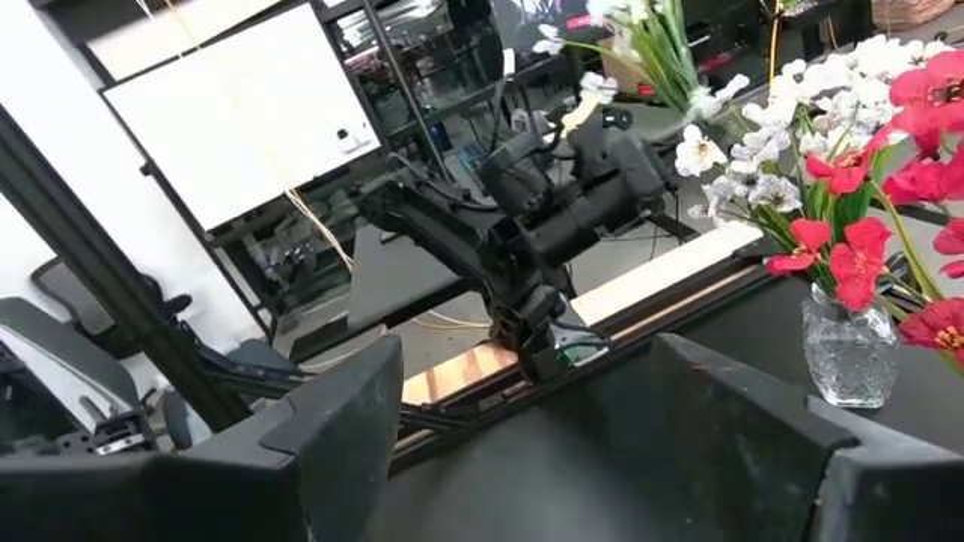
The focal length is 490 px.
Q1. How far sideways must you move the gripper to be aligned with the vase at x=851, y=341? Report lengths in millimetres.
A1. right: 302

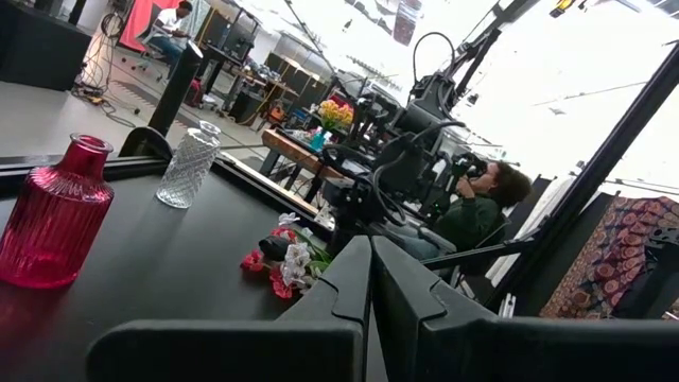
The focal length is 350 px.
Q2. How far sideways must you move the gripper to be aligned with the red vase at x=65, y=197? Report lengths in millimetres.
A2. left: 230

